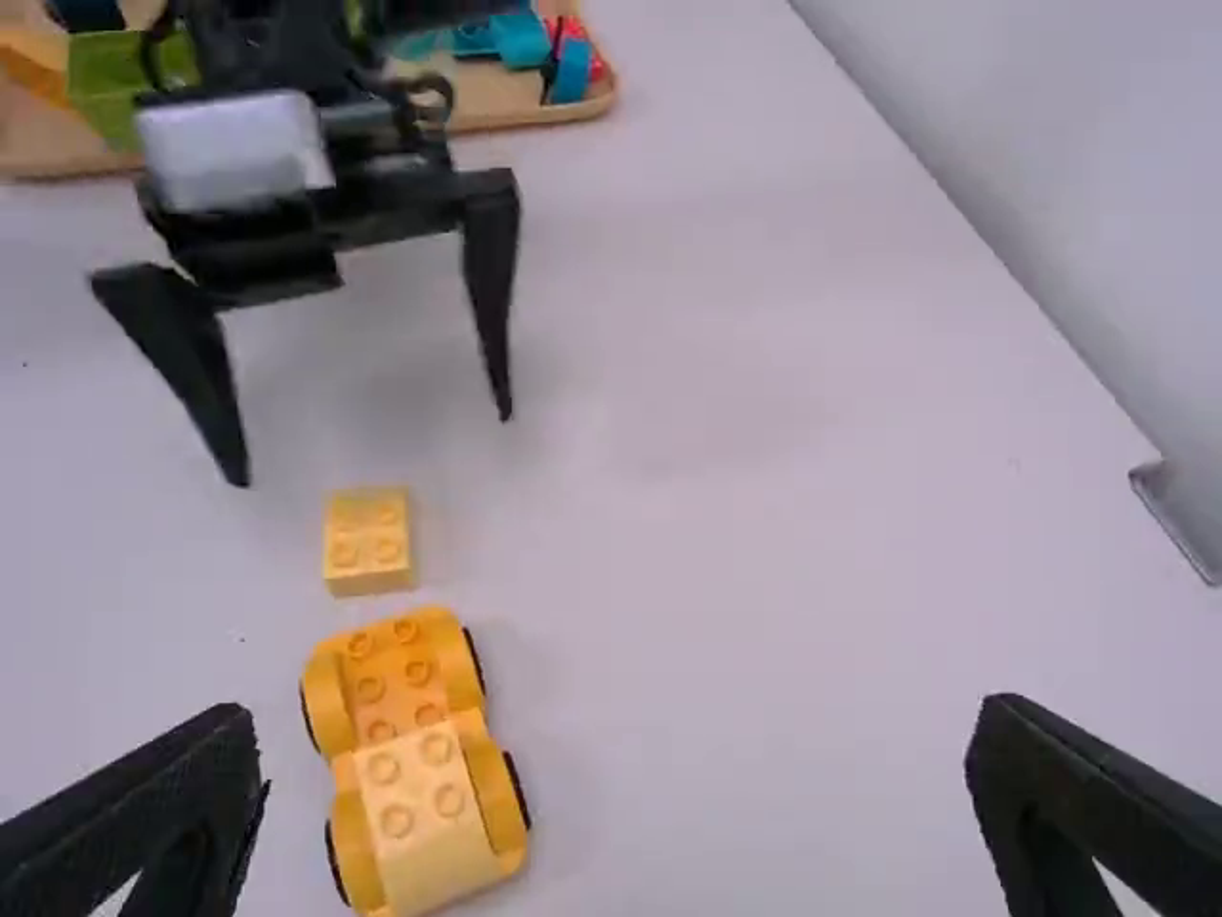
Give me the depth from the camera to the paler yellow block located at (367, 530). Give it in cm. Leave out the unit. 29.3
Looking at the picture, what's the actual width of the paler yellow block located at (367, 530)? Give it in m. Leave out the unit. 0.032
